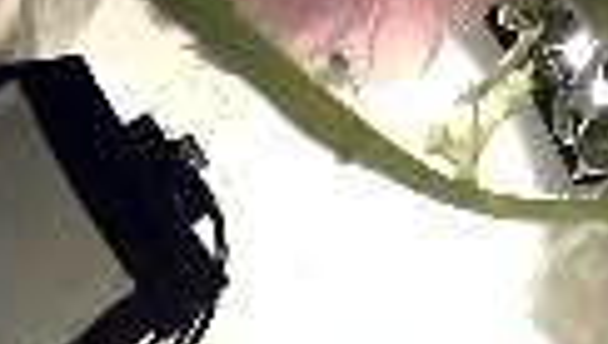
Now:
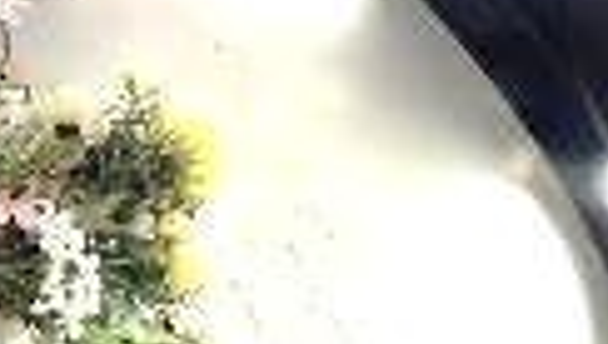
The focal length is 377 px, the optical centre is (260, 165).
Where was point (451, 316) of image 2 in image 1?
[384, 187]
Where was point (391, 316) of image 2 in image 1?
[317, 196]
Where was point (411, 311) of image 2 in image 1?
[339, 187]
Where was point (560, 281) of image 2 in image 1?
[499, 140]
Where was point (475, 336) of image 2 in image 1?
[414, 206]
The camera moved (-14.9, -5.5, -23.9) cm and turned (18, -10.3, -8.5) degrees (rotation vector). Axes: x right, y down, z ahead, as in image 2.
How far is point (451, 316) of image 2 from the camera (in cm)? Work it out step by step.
Same point in image 1: (384, 187)
Lens distortion: too large to triangulate
Estimated depth ≈ 153.8 cm
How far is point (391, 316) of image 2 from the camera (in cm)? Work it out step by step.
Same point in image 1: (317, 196)
Lens distortion: too large to triangulate
Estimated depth ≈ 148.1 cm
